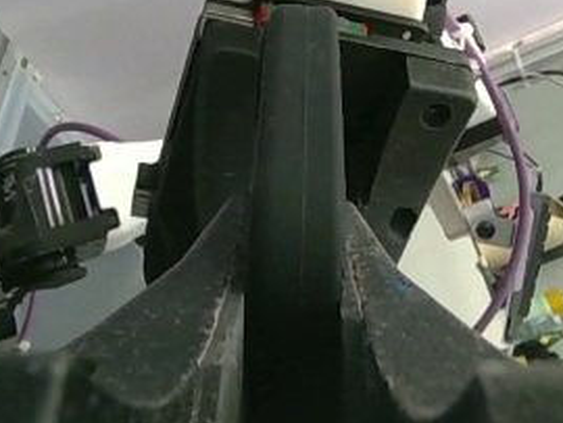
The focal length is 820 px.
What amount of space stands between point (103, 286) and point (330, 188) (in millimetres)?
720

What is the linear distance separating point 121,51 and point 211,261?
0.73m

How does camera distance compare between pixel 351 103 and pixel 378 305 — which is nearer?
pixel 378 305

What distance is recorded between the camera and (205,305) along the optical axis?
0.09m

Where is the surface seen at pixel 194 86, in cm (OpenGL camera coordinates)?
(-2.2, 3.3, -21.0)

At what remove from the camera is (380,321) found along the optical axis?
89mm

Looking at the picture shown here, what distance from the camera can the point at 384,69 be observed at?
0.710 feet

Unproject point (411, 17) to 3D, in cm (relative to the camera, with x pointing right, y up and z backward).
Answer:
(3.6, 5.4, -22.1)

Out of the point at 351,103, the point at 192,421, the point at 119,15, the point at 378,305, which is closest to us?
the point at 192,421

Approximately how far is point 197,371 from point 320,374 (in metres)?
0.03

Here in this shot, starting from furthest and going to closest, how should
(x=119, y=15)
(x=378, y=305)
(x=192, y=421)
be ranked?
1. (x=119, y=15)
2. (x=378, y=305)
3. (x=192, y=421)

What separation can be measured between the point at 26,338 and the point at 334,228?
0.60 meters

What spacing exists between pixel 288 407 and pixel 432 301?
22mm

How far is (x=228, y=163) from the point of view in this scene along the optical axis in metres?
0.21

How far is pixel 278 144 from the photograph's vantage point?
116mm

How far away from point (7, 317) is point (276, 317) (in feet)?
1.95

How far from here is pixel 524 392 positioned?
0.04 meters

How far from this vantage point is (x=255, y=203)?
109 mm

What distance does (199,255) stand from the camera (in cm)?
11.1

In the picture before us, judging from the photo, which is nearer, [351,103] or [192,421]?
[192,421]

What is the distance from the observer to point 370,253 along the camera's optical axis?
0.367 ft

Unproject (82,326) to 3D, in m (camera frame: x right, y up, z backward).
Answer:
(-0.177, -0.100, -0.750)
